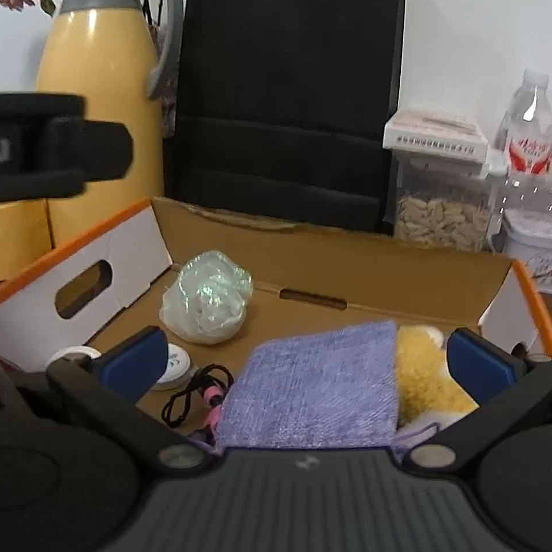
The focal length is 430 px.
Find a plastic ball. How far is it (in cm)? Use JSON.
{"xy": [207, 298], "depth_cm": 28.0}
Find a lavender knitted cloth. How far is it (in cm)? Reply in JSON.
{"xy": [314, 387], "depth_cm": 21.6}
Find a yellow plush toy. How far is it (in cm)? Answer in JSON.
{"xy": [427, 382], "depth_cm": 21.3}
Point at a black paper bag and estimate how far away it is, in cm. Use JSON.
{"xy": [291, 85], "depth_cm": 44.6}
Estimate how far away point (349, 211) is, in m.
0.467
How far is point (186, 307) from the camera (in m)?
0.276
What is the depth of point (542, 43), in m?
0.443
